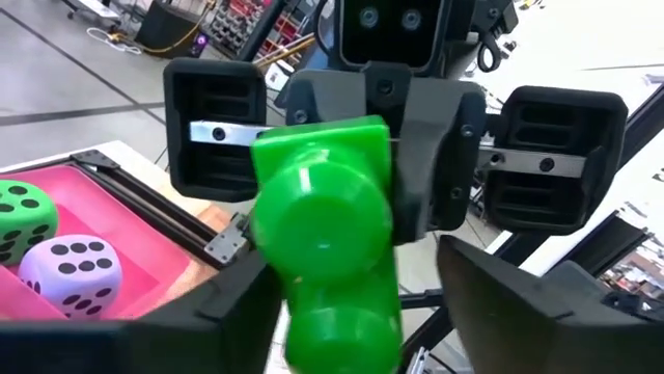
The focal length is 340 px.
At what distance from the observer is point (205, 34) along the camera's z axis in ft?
14.704

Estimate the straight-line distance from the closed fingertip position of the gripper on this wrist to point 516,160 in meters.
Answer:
0.080

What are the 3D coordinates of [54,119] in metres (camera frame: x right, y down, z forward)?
(-1.854, -0.463, 2.196)

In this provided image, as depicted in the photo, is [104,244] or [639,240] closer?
[104,244]

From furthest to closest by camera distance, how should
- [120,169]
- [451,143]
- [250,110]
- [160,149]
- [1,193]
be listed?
1. [160,149]
2. [120,169]
3. [1,193]
4. [250,110]
5. [451,143]

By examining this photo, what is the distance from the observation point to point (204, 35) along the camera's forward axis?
447.4 centimetres

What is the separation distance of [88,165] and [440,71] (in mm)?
686

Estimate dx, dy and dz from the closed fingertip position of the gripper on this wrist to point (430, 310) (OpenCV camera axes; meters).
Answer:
(0.184, 0.225, 0.572)

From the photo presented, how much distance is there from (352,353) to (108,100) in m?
3.413

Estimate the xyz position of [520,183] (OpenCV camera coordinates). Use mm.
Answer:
(85, -3, 153)

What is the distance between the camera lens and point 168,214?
659 millimetres

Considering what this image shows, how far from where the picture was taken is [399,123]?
0.466ft

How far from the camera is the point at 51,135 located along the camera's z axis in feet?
6.786

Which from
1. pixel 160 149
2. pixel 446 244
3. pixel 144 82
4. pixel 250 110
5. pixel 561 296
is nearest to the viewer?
pixel 561 296

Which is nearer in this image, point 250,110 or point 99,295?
point 250,110

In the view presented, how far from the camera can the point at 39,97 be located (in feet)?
7.517

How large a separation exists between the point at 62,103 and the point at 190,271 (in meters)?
2.587

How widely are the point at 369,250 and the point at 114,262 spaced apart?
1.494 feet

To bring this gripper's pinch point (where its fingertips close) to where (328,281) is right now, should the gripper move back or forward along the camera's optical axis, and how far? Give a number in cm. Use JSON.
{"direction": "back", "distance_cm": 3.7}

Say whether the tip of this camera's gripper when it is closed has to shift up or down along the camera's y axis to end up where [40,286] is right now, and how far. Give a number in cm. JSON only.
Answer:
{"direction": "down", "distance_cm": 8.4}

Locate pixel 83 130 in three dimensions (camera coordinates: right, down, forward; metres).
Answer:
(-1.738, -0.413, 2.298)

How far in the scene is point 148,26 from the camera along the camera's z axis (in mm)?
3922

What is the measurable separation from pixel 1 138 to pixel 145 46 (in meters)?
2.642

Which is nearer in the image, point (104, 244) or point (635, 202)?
point (104, 244)

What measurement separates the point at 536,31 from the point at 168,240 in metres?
4.456

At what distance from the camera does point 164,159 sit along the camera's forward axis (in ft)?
8.356

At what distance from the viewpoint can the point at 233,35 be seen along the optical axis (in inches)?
182.25
